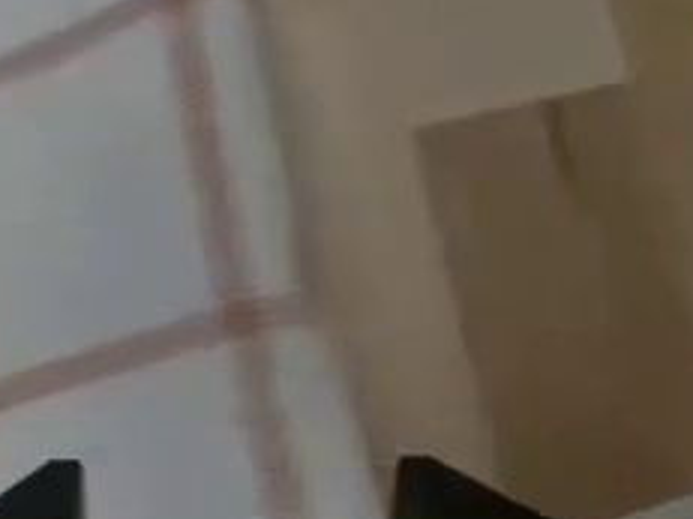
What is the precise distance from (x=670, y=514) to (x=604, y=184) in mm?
62

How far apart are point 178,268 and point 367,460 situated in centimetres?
5.1

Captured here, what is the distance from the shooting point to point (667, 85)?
20.3 centimetres

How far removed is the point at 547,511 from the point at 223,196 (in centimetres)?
8.4

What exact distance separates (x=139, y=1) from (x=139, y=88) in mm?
18

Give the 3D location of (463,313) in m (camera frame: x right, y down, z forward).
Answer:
(0.021, 0.010, 0.190)

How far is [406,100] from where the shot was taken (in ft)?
0.643

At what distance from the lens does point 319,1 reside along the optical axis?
197mm

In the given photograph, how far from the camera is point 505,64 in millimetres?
200

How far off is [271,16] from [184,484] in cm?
9.2

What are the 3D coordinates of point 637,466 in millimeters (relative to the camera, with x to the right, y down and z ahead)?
(52, 39, 190)

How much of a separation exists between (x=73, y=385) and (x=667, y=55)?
0.130 m

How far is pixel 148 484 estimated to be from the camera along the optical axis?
0.572 ft

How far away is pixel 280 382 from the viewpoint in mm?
183

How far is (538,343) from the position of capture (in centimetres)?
19.1

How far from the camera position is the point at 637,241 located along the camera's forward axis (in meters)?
0.197

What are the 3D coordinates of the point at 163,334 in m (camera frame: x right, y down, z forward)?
(-0.035, 0.014, 0.182)

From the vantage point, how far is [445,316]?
0.623 ft
